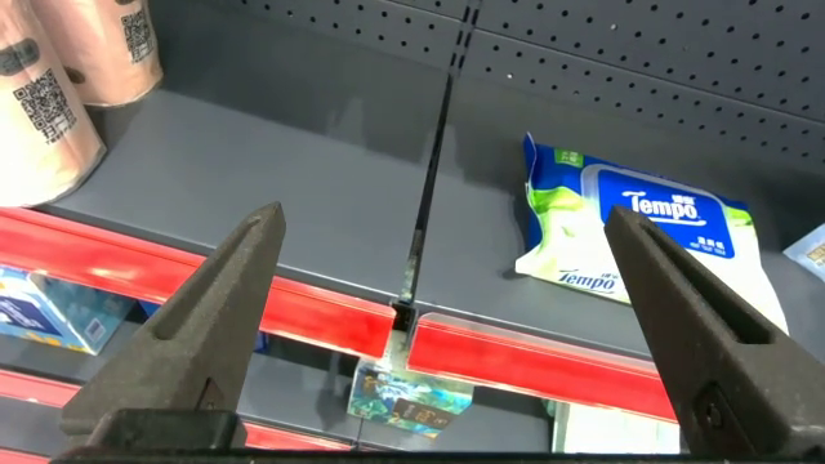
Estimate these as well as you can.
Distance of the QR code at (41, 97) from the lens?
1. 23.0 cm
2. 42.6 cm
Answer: 1
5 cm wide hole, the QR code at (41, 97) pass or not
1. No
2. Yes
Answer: 2
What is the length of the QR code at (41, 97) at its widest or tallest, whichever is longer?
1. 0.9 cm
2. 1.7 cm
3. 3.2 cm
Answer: 3
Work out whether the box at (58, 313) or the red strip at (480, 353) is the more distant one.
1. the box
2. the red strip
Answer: 1
